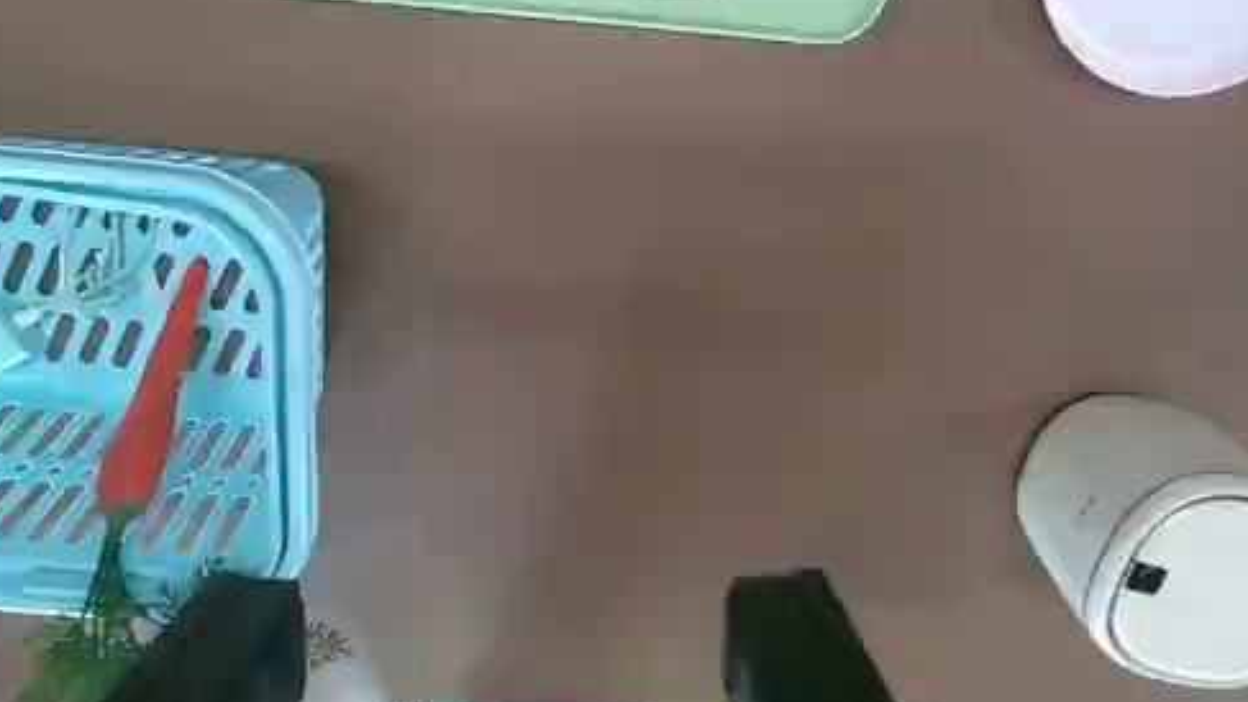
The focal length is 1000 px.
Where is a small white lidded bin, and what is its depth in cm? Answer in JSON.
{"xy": [1180, 536], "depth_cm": 52.8}
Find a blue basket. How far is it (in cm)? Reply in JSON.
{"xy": [283, 400], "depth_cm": 45.5}
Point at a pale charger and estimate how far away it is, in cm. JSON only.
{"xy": [16, 339], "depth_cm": 61.4}
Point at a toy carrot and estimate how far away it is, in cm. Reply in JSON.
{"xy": [147, 400], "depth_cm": 55.8}
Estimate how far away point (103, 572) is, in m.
0.496
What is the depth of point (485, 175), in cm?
60.4
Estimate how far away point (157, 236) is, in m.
0.618
